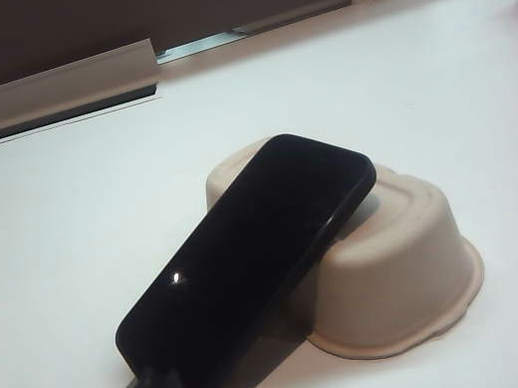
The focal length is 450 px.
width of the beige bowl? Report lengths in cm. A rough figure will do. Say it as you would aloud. Seven centimetres.
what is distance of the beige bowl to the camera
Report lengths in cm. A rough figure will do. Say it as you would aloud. Twenty-two centimetres.
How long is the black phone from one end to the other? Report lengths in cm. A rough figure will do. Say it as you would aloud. Fifteen centimetres.
